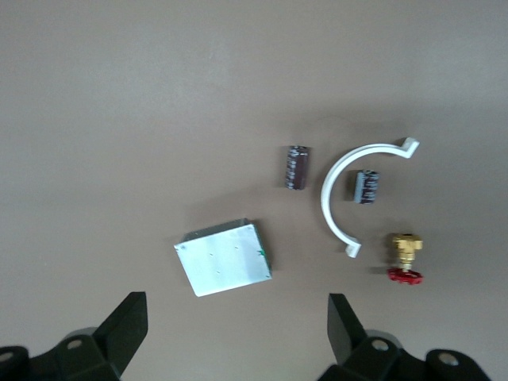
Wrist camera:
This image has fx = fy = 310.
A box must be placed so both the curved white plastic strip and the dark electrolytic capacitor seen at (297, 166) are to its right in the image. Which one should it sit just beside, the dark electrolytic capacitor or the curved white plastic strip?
the dark electrolytic capacitor
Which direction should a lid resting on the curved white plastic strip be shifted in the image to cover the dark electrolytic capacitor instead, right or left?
left
